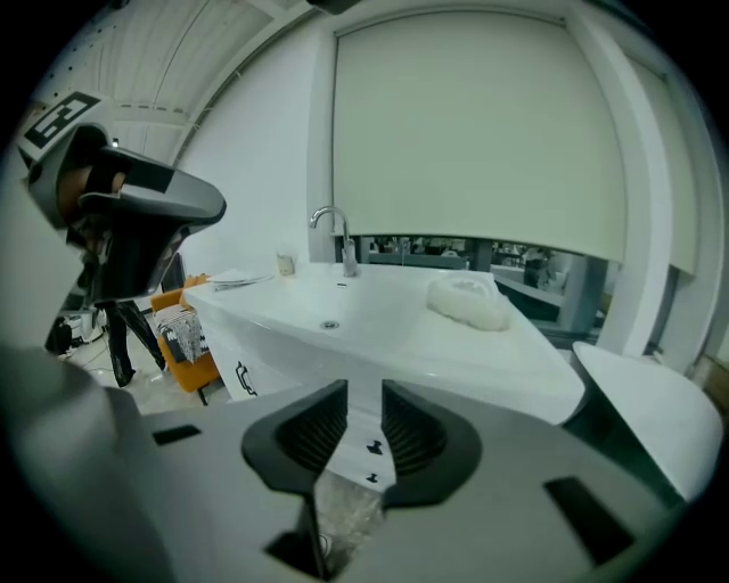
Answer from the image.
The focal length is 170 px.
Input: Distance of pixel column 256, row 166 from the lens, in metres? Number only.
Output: 0.772
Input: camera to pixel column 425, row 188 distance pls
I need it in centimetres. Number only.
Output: 64.4
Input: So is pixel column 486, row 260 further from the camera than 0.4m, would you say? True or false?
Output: True
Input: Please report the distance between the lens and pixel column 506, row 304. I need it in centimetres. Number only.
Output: 25.5
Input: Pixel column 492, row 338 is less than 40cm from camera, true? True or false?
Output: True
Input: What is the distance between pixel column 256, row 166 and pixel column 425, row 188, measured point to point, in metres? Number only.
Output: 0.959
